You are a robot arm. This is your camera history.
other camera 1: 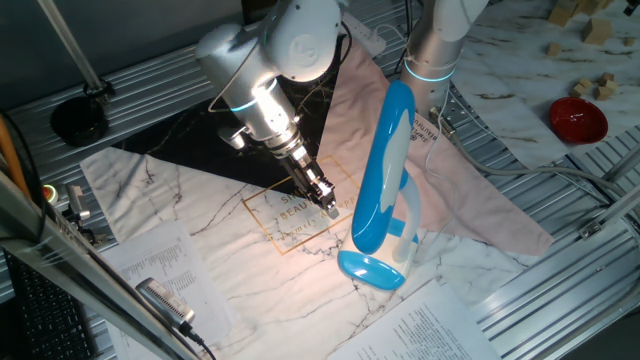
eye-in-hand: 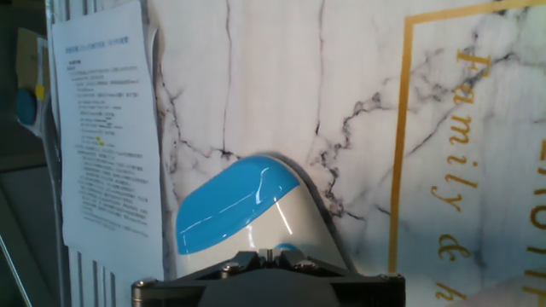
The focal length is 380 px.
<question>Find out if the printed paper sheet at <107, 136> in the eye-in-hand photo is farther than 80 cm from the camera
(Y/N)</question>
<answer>N</answer>
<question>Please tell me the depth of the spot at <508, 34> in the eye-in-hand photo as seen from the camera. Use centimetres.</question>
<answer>20.6 cm</answer>
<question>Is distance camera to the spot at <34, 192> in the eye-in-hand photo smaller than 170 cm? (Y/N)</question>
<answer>Y</answer>
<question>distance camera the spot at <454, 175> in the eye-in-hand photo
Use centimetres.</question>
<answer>23.1 cm</answer>
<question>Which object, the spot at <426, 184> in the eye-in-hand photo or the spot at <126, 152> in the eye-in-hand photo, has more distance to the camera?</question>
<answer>the spot at <126, 152> in the eye-in-hand photo</answer>
